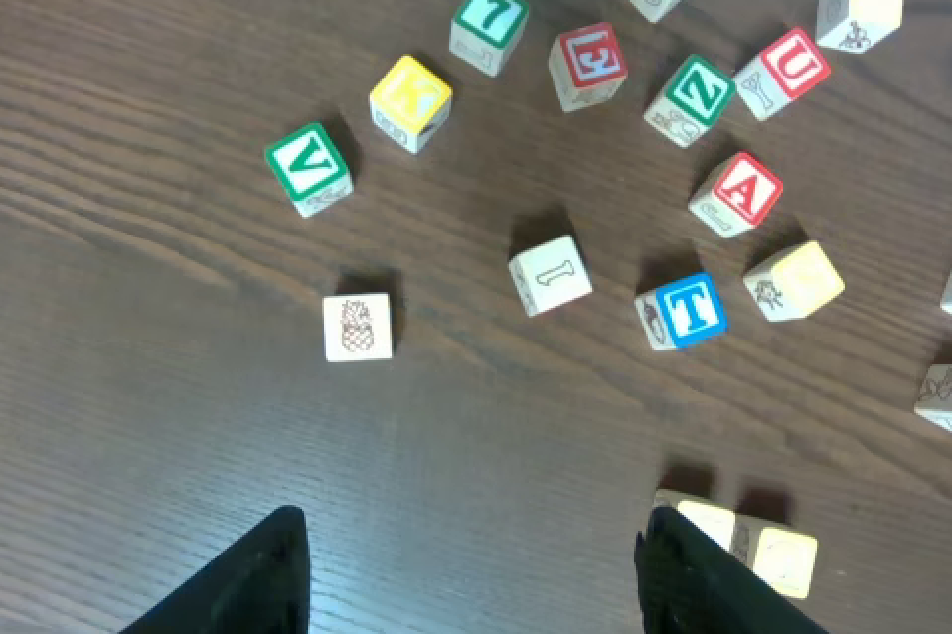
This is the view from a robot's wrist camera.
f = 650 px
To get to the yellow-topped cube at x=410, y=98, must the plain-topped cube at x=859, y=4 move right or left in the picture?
left

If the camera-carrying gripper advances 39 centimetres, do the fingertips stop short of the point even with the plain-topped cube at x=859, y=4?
No.

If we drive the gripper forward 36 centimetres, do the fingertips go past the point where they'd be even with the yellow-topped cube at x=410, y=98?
Yes.

